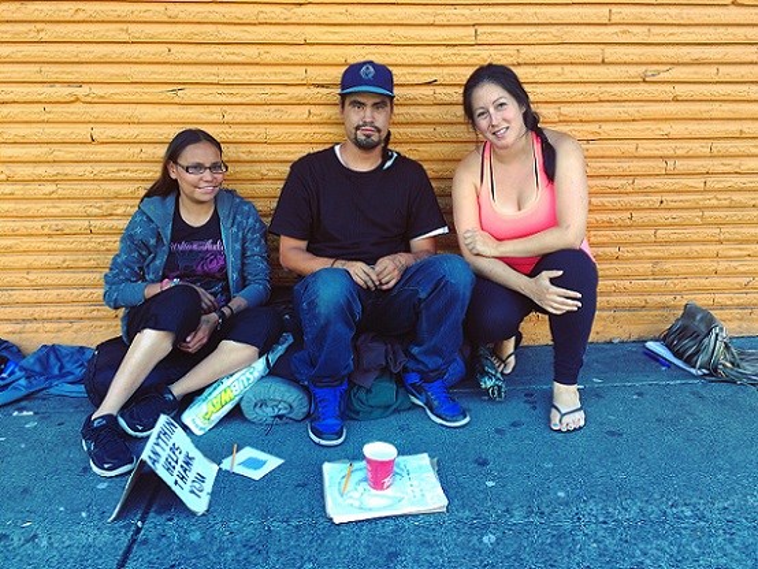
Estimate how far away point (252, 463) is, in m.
2.885
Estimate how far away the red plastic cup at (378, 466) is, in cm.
253.1
